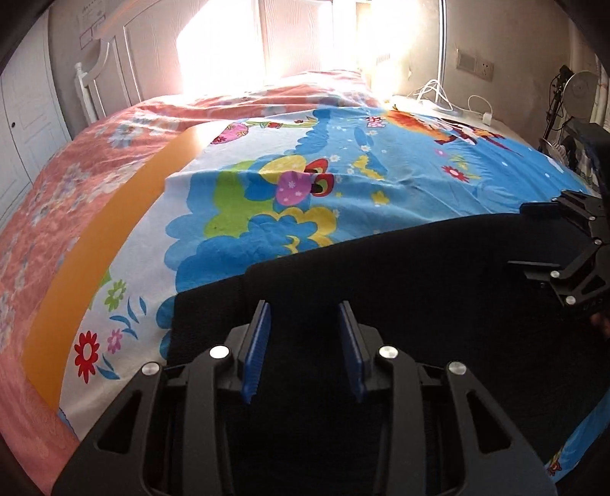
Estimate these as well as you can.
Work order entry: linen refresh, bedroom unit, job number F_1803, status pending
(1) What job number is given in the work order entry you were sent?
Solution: The job number is F_1803.
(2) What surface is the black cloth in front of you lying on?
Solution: A bed with colourful printed sheets
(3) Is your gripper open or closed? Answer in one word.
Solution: Open
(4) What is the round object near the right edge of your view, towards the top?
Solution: It looks like a small fan.
(5) Quick one: depth of the cartoon-print sheet seen at column 343, row 183? Give it in centimetres.
Solution: 24
